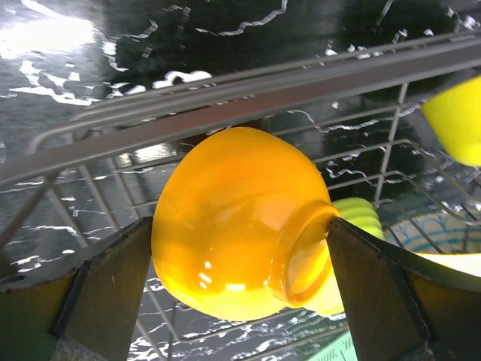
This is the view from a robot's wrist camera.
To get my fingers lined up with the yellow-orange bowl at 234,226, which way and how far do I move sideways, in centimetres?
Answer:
0.2 centimeters left
